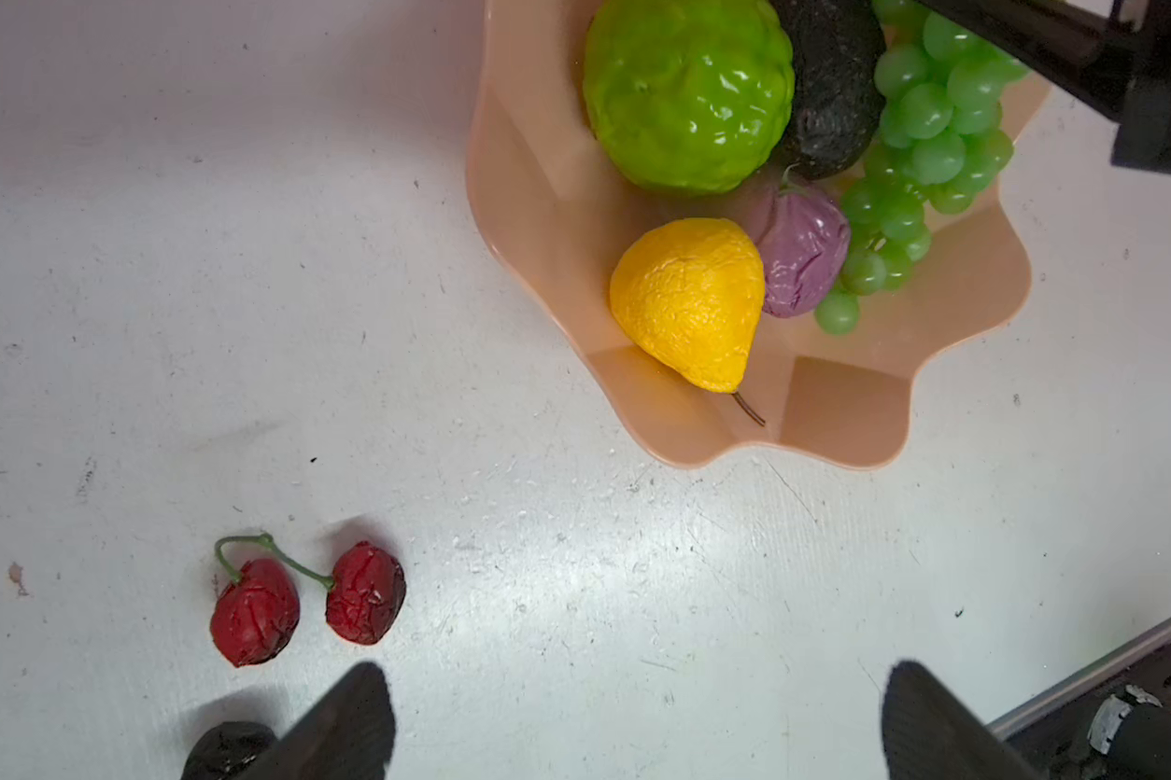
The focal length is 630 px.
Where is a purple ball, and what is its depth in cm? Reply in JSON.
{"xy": [801, 257], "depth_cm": 23.7}
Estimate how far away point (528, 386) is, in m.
0.264
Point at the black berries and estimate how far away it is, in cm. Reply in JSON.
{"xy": [220, 760], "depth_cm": 21.5}
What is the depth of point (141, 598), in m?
0.219
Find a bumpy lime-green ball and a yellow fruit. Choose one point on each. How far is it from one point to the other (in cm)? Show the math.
Bumpy lime-green ball: at (689, 77), depth ~ 20.2 cm
Yellow fruit: at (689, 301), depth ~ 21.2 cm
Offset in the image plane ~ 6.7 cm
Depth offset = 21.2 - 20.2 = 1.0 cm
Total distance = sqrt(offset in the image plane**2 + depth offset**2) = sqrt(6.7**2 + 1.0**2) = 6.8 cm
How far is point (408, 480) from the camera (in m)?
0.249
